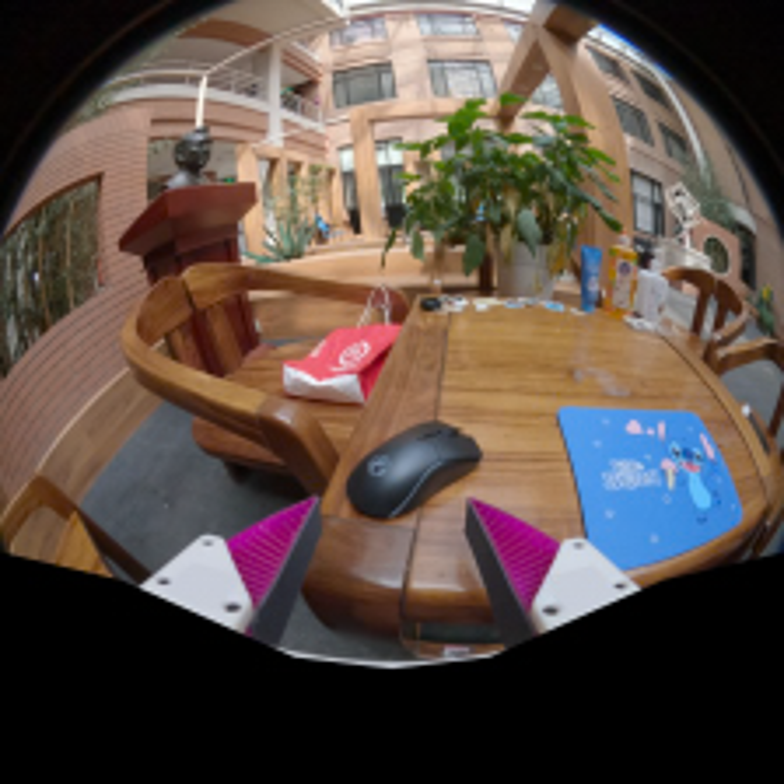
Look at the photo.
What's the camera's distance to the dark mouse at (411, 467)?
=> about 234 millimeters
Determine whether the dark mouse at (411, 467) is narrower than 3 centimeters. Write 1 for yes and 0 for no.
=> 0
